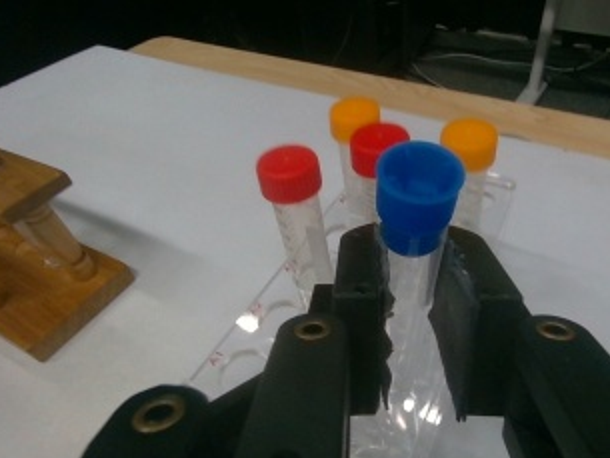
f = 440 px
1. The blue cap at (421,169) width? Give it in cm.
That'd be about 1.2 centimetres.
